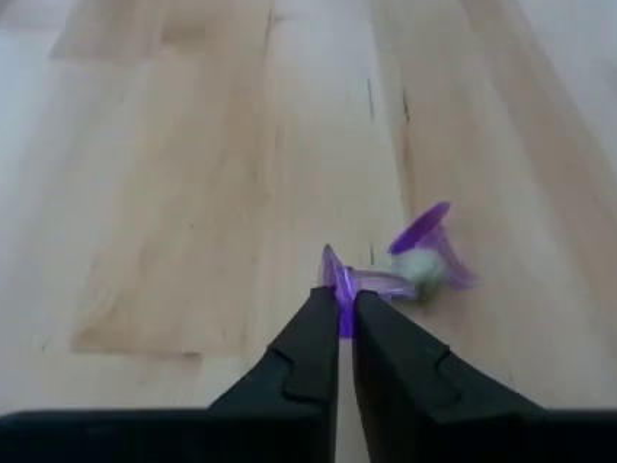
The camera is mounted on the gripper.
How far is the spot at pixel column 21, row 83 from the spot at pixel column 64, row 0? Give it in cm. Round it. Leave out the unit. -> 6
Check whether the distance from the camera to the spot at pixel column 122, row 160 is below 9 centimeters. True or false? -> False
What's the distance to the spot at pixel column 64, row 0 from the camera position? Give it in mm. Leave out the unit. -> 211
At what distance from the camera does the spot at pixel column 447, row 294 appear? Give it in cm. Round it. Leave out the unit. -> 13
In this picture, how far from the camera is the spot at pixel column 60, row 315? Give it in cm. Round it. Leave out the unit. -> 12
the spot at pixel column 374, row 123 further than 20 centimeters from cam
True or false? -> False
